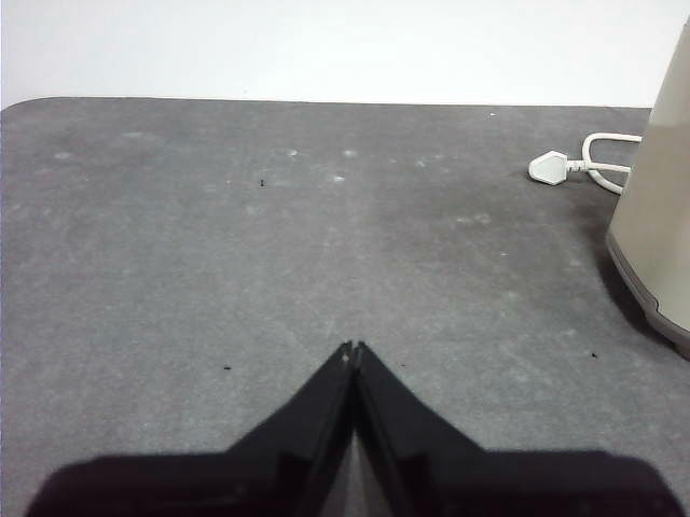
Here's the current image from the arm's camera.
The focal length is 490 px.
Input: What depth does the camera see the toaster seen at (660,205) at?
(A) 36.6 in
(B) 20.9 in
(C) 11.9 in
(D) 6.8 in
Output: (C) 11.9 in
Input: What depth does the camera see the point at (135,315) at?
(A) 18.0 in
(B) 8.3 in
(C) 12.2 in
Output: (C) 12.2 in
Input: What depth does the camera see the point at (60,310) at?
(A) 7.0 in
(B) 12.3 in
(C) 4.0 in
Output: (B) 12.3 in
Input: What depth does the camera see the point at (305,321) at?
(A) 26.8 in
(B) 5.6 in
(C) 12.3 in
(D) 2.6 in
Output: (C) 12.3 in
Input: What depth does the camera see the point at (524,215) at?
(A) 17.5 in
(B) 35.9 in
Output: (A) 17.5 in
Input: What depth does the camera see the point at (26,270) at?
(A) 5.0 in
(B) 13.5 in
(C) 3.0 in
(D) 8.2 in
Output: (B) 13.5 in
